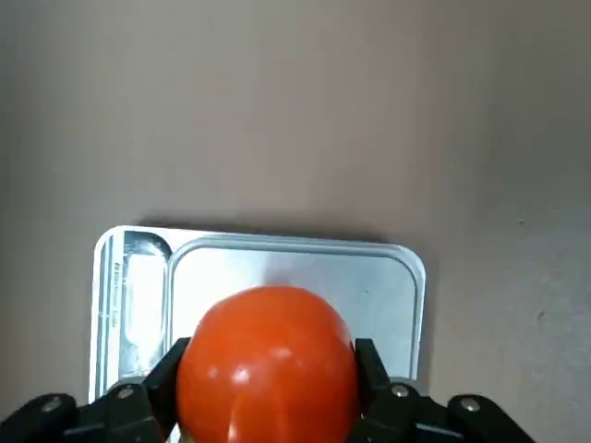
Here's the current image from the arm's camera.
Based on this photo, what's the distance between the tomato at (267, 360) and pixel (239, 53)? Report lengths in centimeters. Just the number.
19.4
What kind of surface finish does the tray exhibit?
The tray has a shiny, silver metallic finish.
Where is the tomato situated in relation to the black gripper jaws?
Between the jaws
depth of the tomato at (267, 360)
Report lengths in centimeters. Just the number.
11.6
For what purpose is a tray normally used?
Holding or carrying items
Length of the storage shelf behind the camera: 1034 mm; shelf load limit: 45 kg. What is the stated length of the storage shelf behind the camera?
The stated length of the storage shelf is 1034 mm.
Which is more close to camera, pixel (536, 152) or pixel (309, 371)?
pixel (309, 371)
